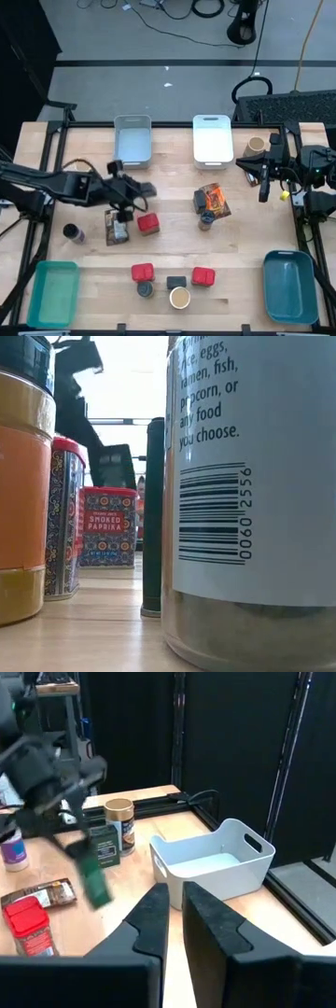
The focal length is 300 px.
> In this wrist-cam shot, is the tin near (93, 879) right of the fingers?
No
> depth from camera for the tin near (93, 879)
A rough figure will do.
38 centimeters
